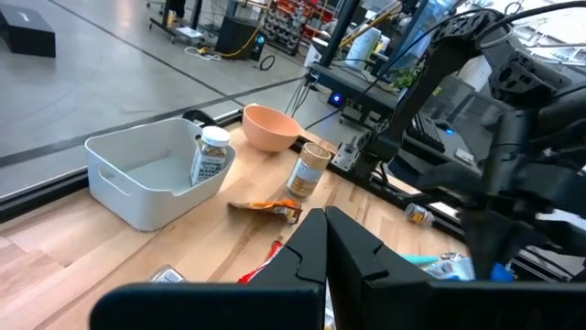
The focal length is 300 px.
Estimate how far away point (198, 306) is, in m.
0.036
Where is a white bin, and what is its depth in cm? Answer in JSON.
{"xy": [139, 156], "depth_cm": 49.5}
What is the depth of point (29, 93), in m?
2.044
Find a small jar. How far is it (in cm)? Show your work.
Pixel: (206, 166)
Endpoints: (196, 153), (225, 161)
Span in the image = sqrt((225 - 196)^2 + (161 - 153)^2) = 30 px
True span: about 4.7 cm
Depth = focal length * true span / span in the image = 300 * 4.7 / 30 = 47.0 cm
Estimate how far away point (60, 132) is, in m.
1.824
